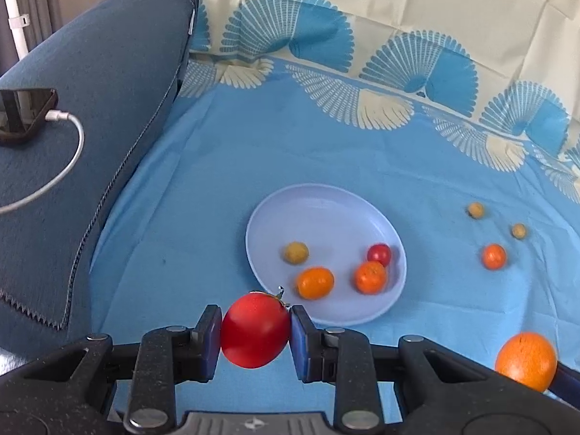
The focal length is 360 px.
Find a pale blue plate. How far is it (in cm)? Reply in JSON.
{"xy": [338, 225], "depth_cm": 45.3}
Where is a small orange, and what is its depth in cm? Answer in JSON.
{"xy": [314, 282], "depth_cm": 37.3}
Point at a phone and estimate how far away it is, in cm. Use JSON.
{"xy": [7, 116], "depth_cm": 26.7}
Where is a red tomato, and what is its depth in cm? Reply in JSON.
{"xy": [257, 323], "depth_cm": 13.4}
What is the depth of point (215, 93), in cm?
58.8
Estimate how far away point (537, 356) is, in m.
0.14
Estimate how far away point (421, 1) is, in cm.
53.9
